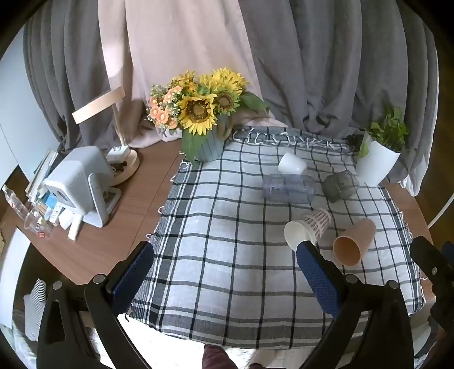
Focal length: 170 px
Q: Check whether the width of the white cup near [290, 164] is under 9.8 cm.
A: yes
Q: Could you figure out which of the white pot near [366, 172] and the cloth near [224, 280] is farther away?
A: the white pot
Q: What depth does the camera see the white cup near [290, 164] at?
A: 17 in
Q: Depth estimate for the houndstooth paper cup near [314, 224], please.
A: 11 in
